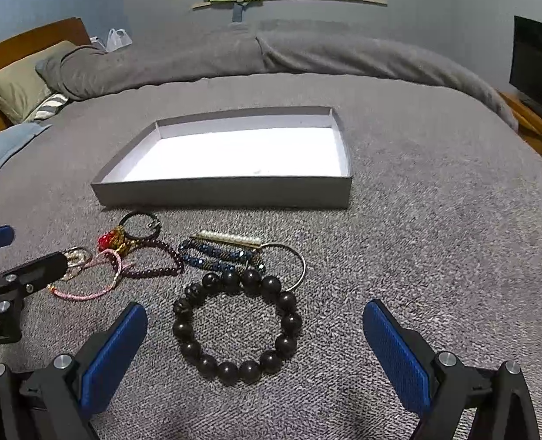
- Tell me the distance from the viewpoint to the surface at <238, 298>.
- 18.6 centimetres, roughly.
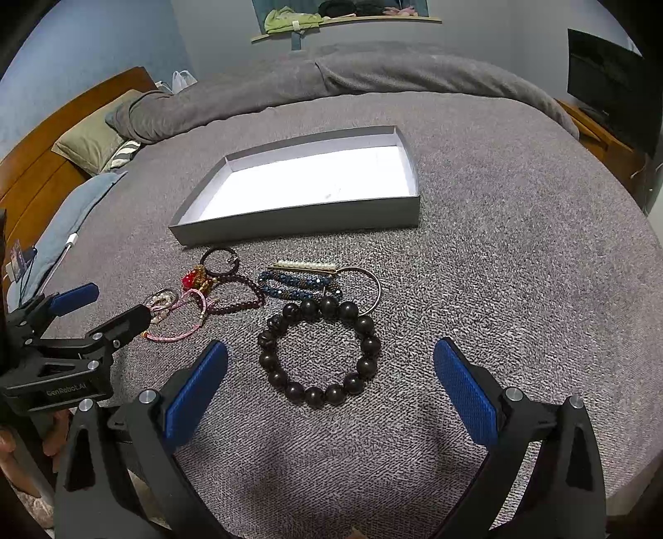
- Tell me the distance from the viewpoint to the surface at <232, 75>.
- 94.1 centimetres, roughly.
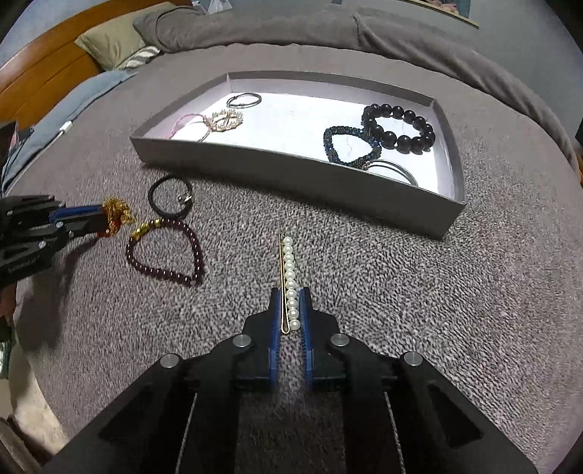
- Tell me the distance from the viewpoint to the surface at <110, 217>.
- 15.2 centimetres, roughly.
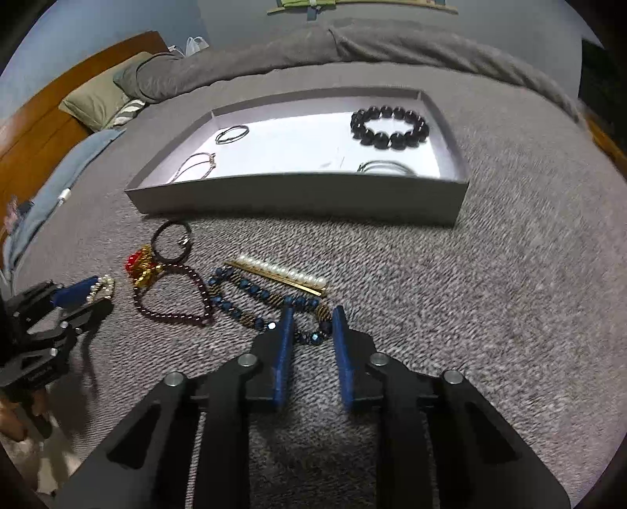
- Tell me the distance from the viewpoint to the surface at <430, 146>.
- 18.8 centimetres, roughly.
